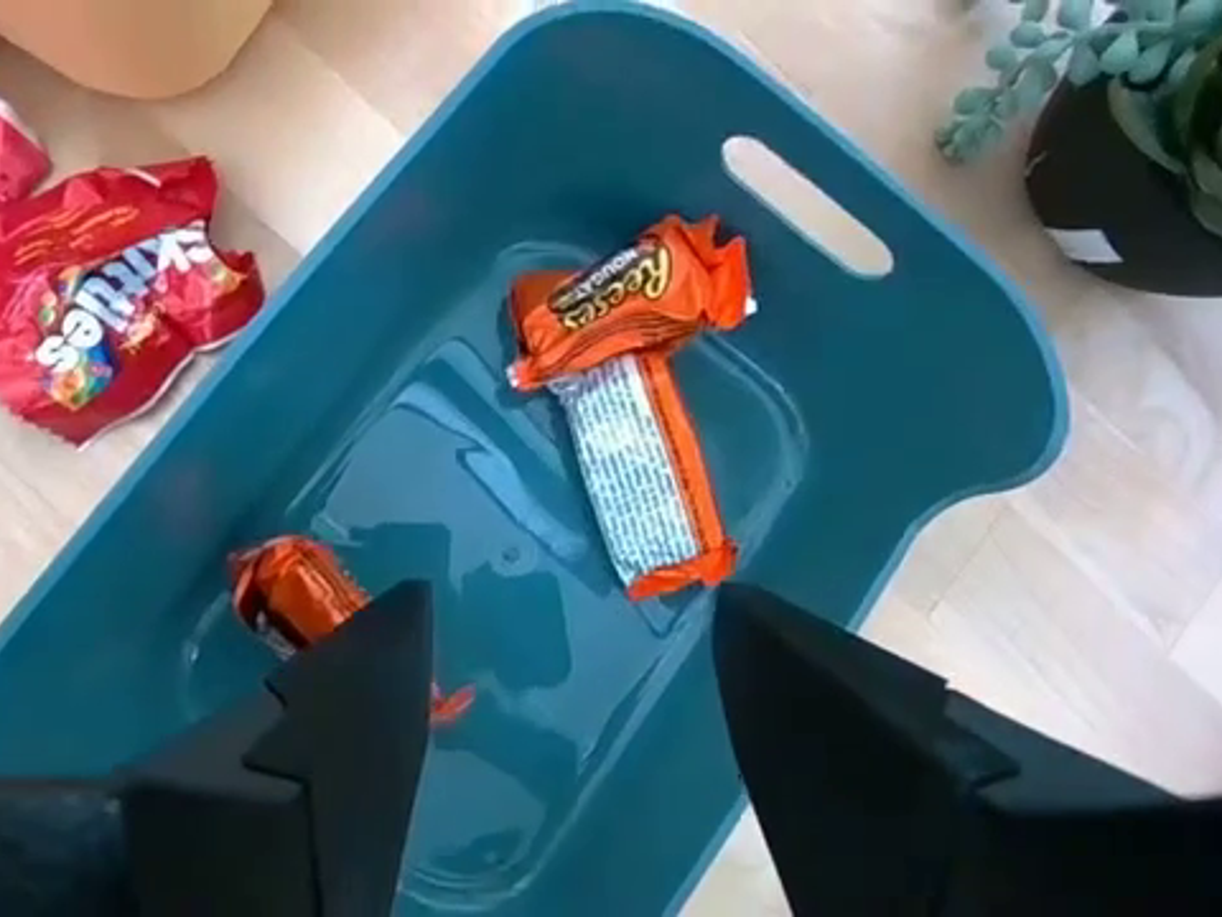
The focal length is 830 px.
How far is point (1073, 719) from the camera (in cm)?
25.5
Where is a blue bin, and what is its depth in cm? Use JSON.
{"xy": [357, 436], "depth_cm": 22.5}
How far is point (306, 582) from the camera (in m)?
0.197
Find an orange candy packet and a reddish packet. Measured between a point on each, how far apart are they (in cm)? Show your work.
Orange candy packet: at (296, 597), depth ≈ 19.8 cm
Reddish packet: at (80, 291), depth ≈ 20.4 cm
Gap in the image plane ≈ 9.3 cm
Depth gap = 20.4 − 19.8 = 0.6 cm
Total distance = √(gap in the image plane² + depth gap²) = √(9.3² + 0.6²) = 9.3 cm
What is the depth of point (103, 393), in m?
0.208
